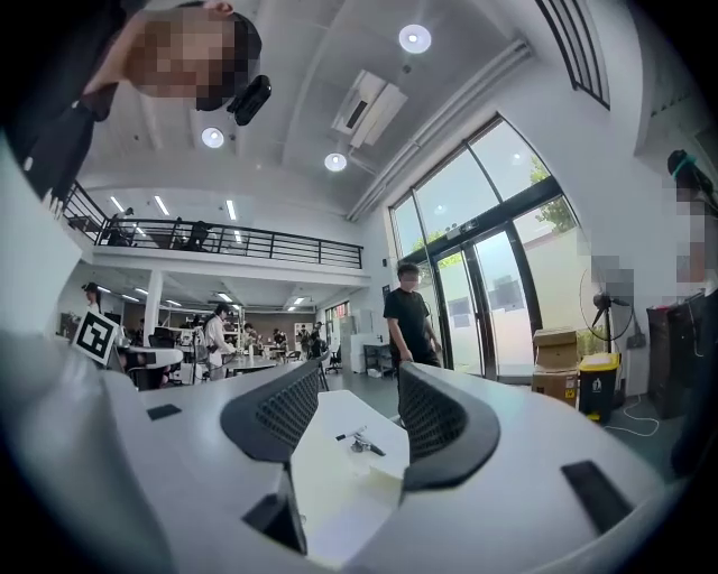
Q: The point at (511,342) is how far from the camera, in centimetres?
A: 184.9 centimetres.
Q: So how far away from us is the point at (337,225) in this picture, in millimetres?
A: 4789 millimetres.
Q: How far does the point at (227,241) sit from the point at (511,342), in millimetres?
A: 5548 millimetres.
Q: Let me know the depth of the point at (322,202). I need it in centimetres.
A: 464.2 centimetres.
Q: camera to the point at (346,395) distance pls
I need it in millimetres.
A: 894 millimetres.
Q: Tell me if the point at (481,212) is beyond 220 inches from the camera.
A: Nope.
